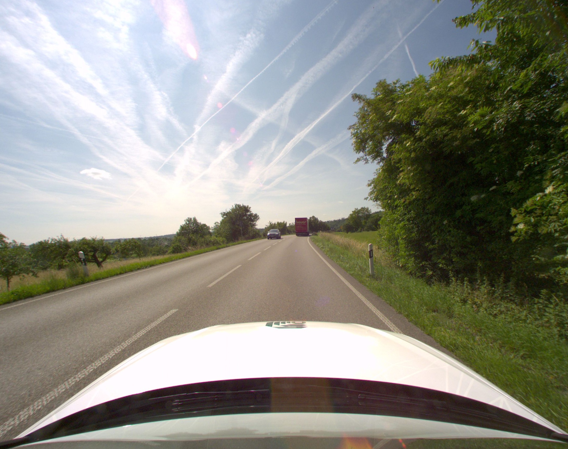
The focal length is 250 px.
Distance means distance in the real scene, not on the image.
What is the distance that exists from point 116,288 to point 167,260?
6.37m

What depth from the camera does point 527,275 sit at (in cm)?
585

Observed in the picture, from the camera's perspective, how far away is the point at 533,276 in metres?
5.35

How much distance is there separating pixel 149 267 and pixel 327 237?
26127 mm

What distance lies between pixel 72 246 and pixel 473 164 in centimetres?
3256

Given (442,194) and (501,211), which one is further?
(442,194)

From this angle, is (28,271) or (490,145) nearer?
(490,145)

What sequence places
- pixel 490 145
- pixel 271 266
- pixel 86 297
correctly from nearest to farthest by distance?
pixel 490 145 < pixel 86 297 < pixel 271 266

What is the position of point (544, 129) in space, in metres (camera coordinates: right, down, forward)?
(4.25, -1.52, 4.08)

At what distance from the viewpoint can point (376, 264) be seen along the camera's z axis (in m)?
9.46

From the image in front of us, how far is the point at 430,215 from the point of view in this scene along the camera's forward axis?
22.8ft

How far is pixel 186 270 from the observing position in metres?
9.39

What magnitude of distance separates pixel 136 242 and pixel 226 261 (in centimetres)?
1896

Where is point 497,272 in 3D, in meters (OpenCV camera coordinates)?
(5.20, 1.16, 6.04)

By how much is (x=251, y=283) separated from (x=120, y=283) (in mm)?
4001

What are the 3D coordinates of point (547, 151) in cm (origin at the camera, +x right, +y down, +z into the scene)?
(446, -122, 422)

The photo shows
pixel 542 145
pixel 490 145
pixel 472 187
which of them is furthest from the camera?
pixel 472 187

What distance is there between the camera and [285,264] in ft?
35.3

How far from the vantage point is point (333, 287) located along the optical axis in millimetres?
6293

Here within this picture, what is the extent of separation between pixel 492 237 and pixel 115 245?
31128 millimetres

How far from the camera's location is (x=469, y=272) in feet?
21.8

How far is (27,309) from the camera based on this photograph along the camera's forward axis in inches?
193

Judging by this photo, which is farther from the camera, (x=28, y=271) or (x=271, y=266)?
(x=28, y=271)
